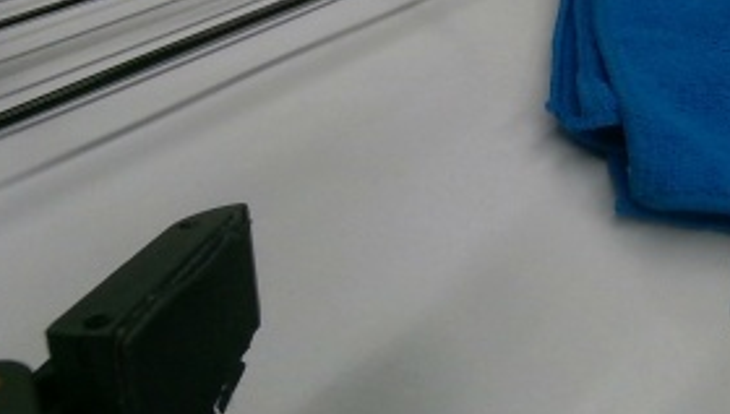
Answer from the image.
Does pixel 348,308 appear deeper in the image than pixel 295,29? Return a boolean.
false

Estimate the true distance between pixel 496,9 and pixel 348,308.
Estimated: 16 centimetres.

Would pixel 637,126 be farther from the viewpoint than pixel 222,334? Return a boolean.
true

What is the direct line distance between pixel 637,126 and pixel 142,19?
It's about 19 centimetres.

